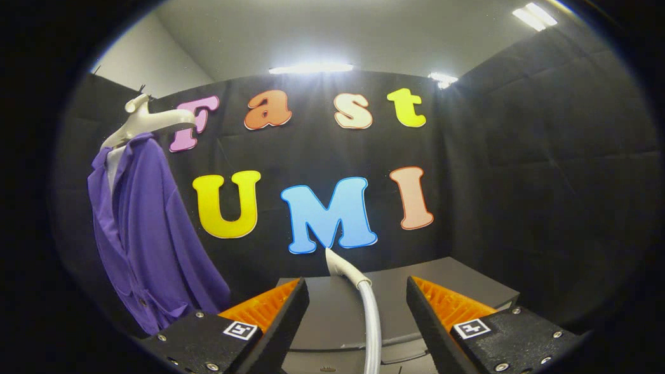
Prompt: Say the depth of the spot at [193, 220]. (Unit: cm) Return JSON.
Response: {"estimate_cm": 73.2}

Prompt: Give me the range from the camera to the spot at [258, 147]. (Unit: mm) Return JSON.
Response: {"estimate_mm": 837}

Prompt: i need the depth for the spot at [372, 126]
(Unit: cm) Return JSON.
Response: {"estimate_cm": 90.7}

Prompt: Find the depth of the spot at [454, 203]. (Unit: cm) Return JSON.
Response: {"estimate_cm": 81.7}

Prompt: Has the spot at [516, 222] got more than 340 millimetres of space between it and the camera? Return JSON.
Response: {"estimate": true}

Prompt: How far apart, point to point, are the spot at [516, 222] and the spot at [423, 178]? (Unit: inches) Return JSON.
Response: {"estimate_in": 18.6}

